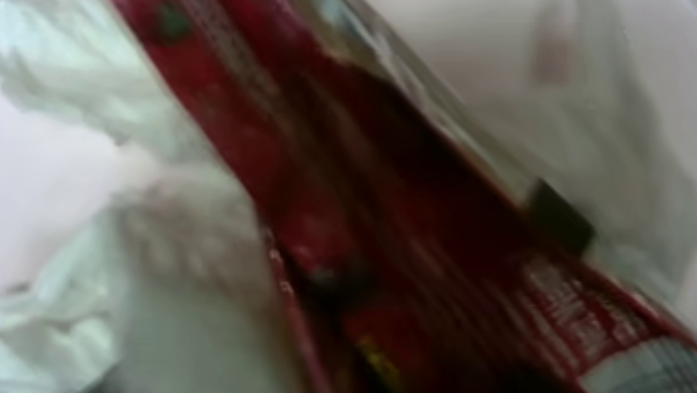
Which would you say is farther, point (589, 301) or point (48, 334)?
point (48, 334)

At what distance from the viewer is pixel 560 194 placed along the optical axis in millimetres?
98

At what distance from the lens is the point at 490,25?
4.08 inches

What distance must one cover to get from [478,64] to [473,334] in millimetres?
46

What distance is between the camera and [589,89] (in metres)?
0.10

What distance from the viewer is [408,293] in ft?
0.25

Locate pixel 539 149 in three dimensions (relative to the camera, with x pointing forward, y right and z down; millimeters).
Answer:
(101, 29, -7)

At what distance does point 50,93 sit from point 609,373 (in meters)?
0.10

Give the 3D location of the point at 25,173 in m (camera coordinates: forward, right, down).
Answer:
(0.115, -0.057, -0.004)

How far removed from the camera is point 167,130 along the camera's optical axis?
0.11 metres

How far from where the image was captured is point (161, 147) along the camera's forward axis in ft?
0.36

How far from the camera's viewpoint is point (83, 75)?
110mm

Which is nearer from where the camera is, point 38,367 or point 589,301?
point 589,301

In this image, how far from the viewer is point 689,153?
9.9 cm

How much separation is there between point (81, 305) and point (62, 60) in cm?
4.1

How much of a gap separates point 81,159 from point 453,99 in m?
0.06

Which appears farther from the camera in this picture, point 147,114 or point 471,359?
point 147,114

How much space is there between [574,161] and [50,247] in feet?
0.29

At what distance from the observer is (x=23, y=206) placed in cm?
11.5

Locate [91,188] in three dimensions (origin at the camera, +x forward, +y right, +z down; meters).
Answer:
(0.114, -0.044, -0.001)
